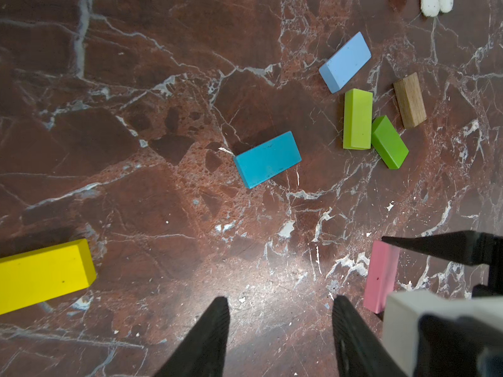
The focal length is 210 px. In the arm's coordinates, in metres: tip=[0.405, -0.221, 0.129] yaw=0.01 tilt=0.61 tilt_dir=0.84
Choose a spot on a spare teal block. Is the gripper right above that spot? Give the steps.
Spare teal block: pixel (267, 159)
Going straight down, the gripper lands at: (228, 241)
Offset right in the picture ≈ 0.034 m
Offset up in the picture ≈ 0.071 m
Picture right, in the arm's axes = (cos(yaw), sin(yaw)) = (cos(0.01), sin(0.01)) = (1.000, 0.010)
Picture up, in the arm's axes = (-sin(yaw), cos(yaw)) = (-0.010, 1.000)
Move = offset right × picture right + offset up × picture up = 0.034 × (1.000, 0.010) + 0.071 × (-0.010, 1.000) = (0.033, 0.071) m
Goal = tip + move = (0.405, -0.221) + (0.033, 0.071) = (0.438, -0.150) m
Distance to move = √(0.033² + 0.071²) = 0.078 m
Lined up (within 0.02 m)? 0.078 ≥ 0.02, so no
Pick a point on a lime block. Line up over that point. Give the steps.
Lime block: pixel (357, 119)
Going straight down, the gripper lands at: (228, 241)
Offset right in the picture ≈ 0.141 m
Offset up in the picture ≈ 0.117 m
Picture right, in the arm's axes = (cos(yaw), sin(yaw)) = (cos(0.01), sin(0.01)) = (1.000, 0.010)
Picture up, in the arm's axes = (-sin(yaw), cos(yaw)) = (-0.010, 1.000)
Move = offset right × picture right + offset up × picture up = 0.141 × (1.000, 0.010) + 0.117 × (-0.010, 1.000) = (0.140, 0.118) m
Goal = tip + move = (0.405, -0.221) + (0.140, 0.118) = (0.545, -0.103) m
Distance to move = √(0.140² + 0.118²) = 0.183 m
Already lined up (within 0.02 m)? 0.183 ≥ 0.02, so no
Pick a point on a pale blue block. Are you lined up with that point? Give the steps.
Pale blue block: pixel (344, 62)
Going straight down, the gripper lands at: (228, 241)
Offset right in the picture ≈ 0.121 m
Offset up in the picture ≈ 0.171 m
Picture right, in the arm's axes = (cos(yaw), sin(yaw)) = (cos(0.01), sin(0.01)) = (1.000, 0.010)
Picture up, in the arm's axes = (-sin(yaw), cos(yaw)) = (-0.010, 1.000)
Move = offset right × picture right + offset up × picture up = 0.121 × (1.000, 0.010) + 0.171 × (-0.010, 1.000) = (0.119, 0.172) m
Goal = tip + move = (0.405, -0.221) + (0.119, 0.172) = (0.524, -0.049) m
Distance to move = √(0.119² + 0.172²) = 0.209 m
Lined up (within 0.02 m)? 0.209 ≥ 0.02, so no
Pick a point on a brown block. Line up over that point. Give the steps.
Brown block: pixel (410, 99)
Going straight down, the gripper lands at: (228, 241)
Offset right in the picture ≈ 0.230 m
Offset up in the picture ≈ 0.150 m
Picture right, in the arm's axes = (cos(yaw), sin(yaw)) = (cos(0.01), sin(0.01)) = (1.000, 0.010)
Picture up, in the arm's axes = (-sin(yaw), cos(yaw)) = (-0.010, 1.000)
Move = offset right × picture right + offset up × picture up = 0.230 × (1.000, 0.010) + 0.150 × (-0.010, 1.000) = (0.229, 0.152) m
Goal = tip + move = (0.405, -0.221) + (0.229, 0.152) = (0.634, -0.069) m
Distance to move = √(0.229² + 0.152²) = 0.275 m
Already lined up (within 0.02 m)? 0.275 ≥ 0.02, so no
